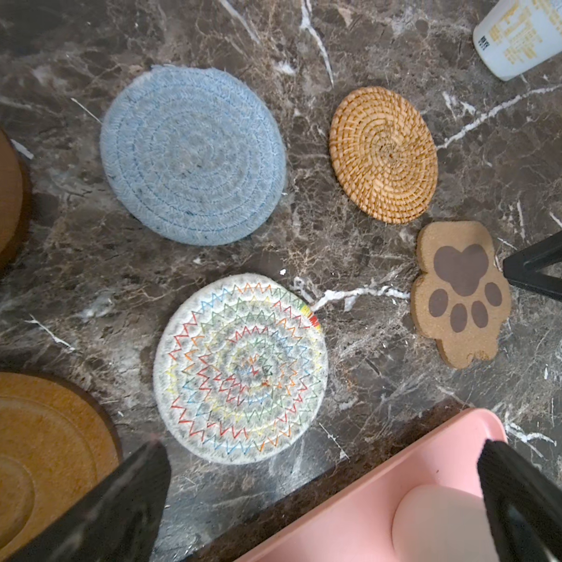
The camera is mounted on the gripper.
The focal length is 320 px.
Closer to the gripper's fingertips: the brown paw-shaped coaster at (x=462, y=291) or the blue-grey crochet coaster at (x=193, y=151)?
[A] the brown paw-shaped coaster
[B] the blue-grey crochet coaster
B
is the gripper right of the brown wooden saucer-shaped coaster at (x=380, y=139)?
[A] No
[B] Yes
A
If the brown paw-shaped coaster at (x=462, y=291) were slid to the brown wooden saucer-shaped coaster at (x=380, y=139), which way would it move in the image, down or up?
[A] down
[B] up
B
